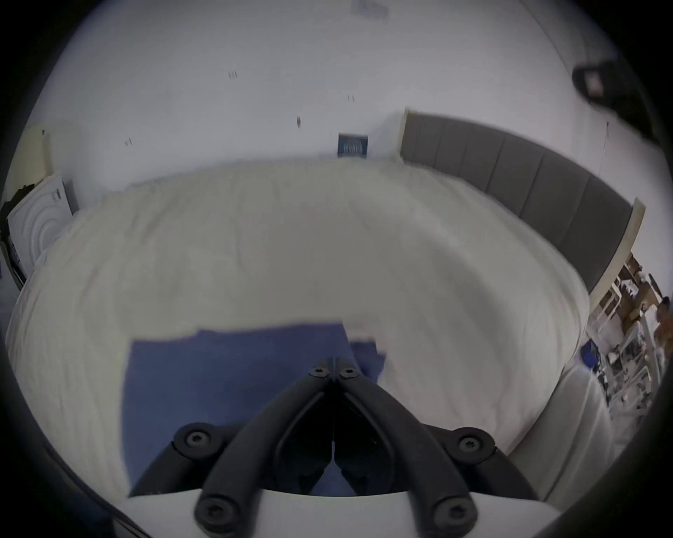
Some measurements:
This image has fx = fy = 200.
closer one? the spot at 355,313 / the spot at 274,381
the spot at 274,381
In terms of distance to the camera, which is greater: the spot at 189,198 or the spot at 388,278?
the spot at 189,198
please estimate depth for the spot at 499,331
Use mm.
209 mm
